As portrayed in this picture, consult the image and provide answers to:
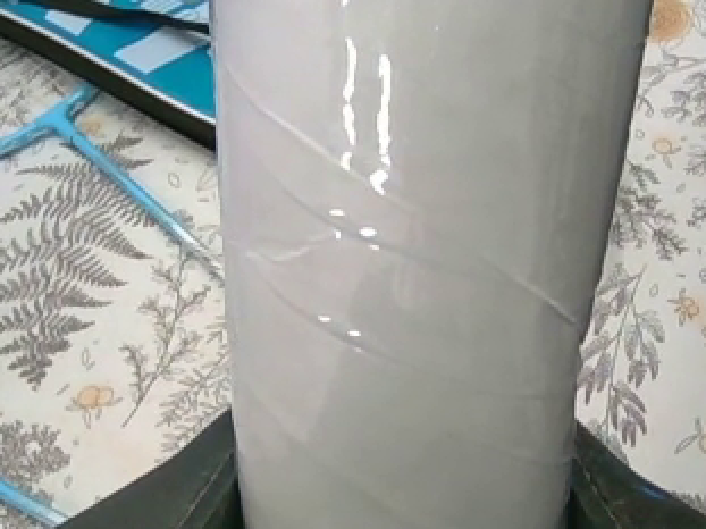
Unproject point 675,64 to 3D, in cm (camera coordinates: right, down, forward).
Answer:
(17.1, -10.6, 46.4)

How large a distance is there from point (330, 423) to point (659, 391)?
0.965 ft

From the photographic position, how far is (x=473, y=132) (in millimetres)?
86

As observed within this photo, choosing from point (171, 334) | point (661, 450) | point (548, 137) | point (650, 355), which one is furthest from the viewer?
point (171, 334)

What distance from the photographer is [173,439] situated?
38.5cm

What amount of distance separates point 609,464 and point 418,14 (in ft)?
0.190

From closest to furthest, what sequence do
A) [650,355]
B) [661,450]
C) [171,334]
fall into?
[661,450] < [650,355] < [171,334]

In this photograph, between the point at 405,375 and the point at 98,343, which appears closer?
the point at 405,375

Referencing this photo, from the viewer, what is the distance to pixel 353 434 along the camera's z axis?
9.1 cm

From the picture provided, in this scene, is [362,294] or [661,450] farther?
[661,450]

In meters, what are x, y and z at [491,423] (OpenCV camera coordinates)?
(0.014, 0.016, 0.090)

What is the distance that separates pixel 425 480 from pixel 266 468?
0.75 inches

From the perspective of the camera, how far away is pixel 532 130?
3.43 inches

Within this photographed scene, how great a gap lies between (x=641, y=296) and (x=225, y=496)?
1.037ft

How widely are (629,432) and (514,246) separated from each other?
28.3cm

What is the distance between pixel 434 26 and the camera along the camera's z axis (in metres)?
0.085

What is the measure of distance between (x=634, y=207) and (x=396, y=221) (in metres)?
0.351

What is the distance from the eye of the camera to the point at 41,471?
38.8 cm

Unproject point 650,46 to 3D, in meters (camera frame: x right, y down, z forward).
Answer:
(0.162, -0.118, 0.477)

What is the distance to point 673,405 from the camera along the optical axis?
1.147 feet

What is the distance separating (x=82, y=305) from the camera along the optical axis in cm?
43.9

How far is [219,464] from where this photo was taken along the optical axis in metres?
0.109

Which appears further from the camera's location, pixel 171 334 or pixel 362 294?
pixel 171 334
